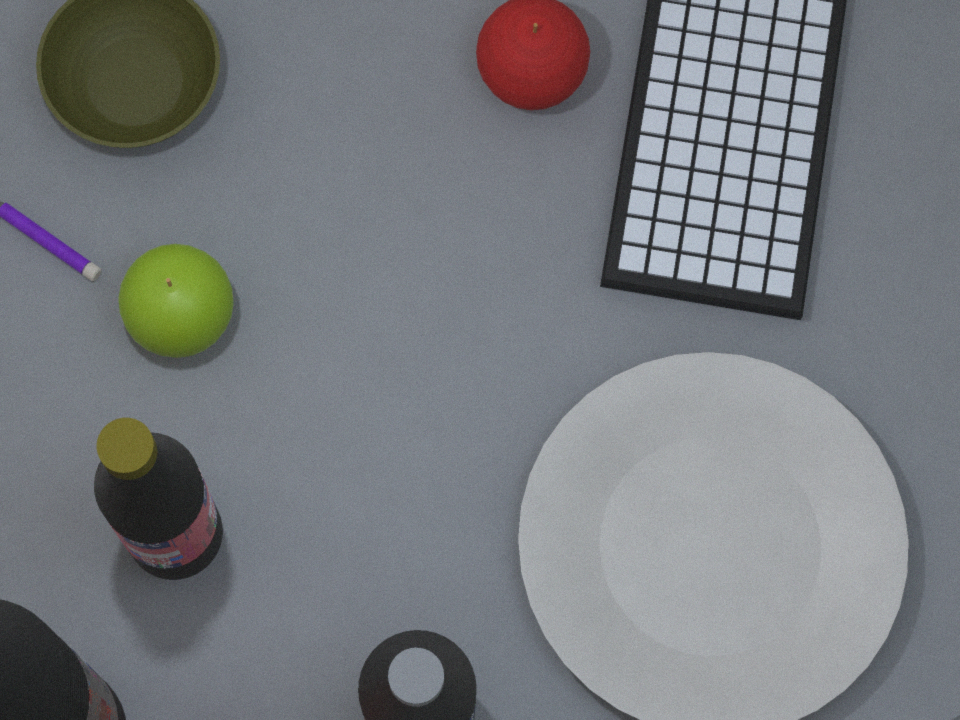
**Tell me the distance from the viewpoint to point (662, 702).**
1.40 metres

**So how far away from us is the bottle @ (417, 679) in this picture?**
1.25 metres

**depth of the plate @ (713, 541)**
1.44 metres

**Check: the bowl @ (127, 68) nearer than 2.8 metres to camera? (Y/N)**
Y

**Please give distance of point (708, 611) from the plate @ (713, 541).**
0.04 metres

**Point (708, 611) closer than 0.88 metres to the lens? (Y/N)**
N

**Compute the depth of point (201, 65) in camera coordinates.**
1.51 metres

